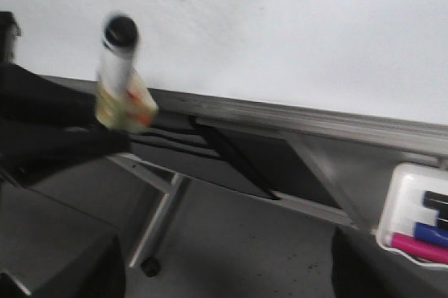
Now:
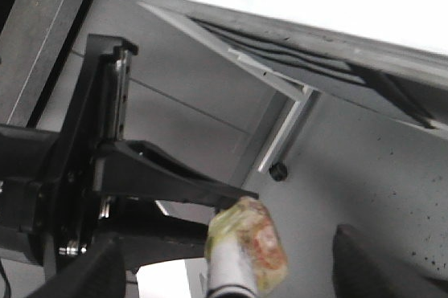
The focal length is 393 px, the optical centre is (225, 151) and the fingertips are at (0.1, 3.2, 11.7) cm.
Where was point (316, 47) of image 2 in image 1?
[173, 107]
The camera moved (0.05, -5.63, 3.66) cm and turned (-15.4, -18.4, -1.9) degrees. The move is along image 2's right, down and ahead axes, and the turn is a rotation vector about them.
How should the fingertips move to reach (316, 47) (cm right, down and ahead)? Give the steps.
Match in image 1: (173, 107)
Lens distortion: small
With the camera's turn undone = (173, 107) rotated by (15.4, 18.4, 1.9) degrees = (306, -8)
Parallax in y = -8 - 47 = -55 px
Pixels from centre = -8 - 151 = -159 px
Depth = (focal length × move down - pixels from centre × move ahead) / parallax = (393 × (-5.63) - (-159) × 3.66) / (-55) = (-2212.59 - (-581.94)) / (-55) = -1630.65 / (-55) = 29.6 cm
Right of the camera = (x - centre x) × depth / focal length = (316 - 225) × 29.6 / 393 = 6.9 cm
Down from the camera = (y - centre y) × depth / focal length = (47 - 151) × 29.6 / 393 = -7.8 cm
Offset = (right, down, depth) - fingertips = (6.9, -7.8, 29.6) - (0.1, 3.2, 11.7) = (6.8, -11.0, 17.9) cm
Between the fingers? no
